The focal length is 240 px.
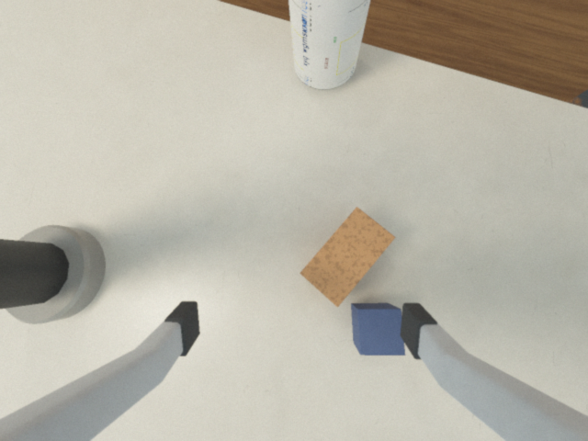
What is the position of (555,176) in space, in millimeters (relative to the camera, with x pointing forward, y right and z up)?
(226, 243, 41)

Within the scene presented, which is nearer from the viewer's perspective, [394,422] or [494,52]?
[394,422]

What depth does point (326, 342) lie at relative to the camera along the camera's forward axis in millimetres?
212

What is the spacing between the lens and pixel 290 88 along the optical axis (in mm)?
263

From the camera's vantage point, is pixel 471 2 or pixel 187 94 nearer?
pixel 187 94

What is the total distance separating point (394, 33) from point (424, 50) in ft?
0.248

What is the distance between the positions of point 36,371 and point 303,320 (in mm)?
253

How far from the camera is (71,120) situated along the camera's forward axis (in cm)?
27.6

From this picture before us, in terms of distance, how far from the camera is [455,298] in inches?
8.34

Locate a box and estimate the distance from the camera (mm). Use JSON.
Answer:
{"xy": [347, 256], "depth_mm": 179}

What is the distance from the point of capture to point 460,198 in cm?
22.8

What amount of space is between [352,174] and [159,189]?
0.648 ft

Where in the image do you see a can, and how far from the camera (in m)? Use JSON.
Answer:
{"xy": [326, 39], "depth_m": 0.200}

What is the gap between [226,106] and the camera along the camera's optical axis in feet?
0.869

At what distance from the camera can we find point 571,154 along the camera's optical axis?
22.8 cm

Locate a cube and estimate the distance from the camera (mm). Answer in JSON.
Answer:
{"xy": [377, 329], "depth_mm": 182}

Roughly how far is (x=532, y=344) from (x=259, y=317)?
23.0 centimetres

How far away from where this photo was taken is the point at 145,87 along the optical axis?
277mm

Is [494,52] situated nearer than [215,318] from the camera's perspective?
No

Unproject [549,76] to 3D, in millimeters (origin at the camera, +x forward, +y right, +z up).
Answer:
(480, 505, 284)
